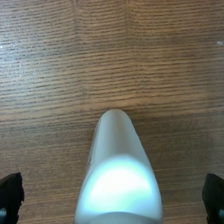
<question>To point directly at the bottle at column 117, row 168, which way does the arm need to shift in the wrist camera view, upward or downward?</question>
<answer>up</answer>
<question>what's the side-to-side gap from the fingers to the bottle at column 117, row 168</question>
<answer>0.002m to the right</answer>
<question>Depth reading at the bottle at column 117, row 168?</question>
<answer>approximately 0.065m</answer>
